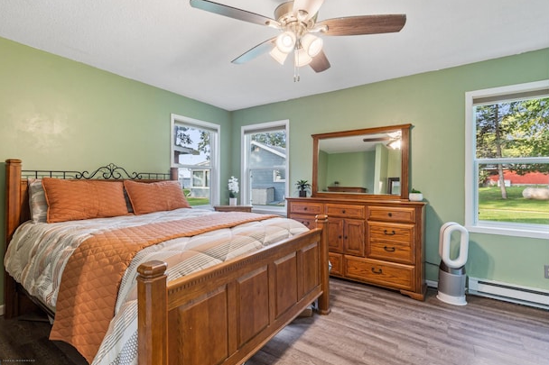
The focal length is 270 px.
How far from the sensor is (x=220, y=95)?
158 inches

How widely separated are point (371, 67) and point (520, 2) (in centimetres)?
128

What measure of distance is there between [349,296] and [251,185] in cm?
257

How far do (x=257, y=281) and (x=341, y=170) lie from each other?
2404mm

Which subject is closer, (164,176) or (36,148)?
(36,148)

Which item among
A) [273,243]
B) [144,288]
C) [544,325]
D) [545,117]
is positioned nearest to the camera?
[144,288]

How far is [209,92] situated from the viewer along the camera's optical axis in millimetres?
3898

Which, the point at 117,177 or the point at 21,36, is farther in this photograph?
the point at 117,177

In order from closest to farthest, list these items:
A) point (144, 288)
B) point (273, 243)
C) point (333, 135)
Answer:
point (144, 288), point (273, 243), point (333, 135)

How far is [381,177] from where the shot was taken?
3.42m

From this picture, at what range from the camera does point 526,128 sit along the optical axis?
2835mm

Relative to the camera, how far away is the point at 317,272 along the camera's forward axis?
96.6 inches

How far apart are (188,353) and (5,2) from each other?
2718 mm

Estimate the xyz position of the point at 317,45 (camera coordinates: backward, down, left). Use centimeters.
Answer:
(-183, -92, -29)

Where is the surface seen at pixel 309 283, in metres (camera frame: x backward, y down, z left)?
(-2.31, 0.85, -0.29)

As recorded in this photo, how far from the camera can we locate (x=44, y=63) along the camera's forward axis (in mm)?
2668

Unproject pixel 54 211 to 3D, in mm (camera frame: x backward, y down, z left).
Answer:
(-2267, 242, 1852)

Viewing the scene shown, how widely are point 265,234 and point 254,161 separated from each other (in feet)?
9.70

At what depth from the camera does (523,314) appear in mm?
2530

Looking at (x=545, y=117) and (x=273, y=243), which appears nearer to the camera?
(x=273, y=243)

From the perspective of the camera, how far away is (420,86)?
3244 millimetres

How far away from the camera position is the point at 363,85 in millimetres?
3615

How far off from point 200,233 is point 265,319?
2.27ft
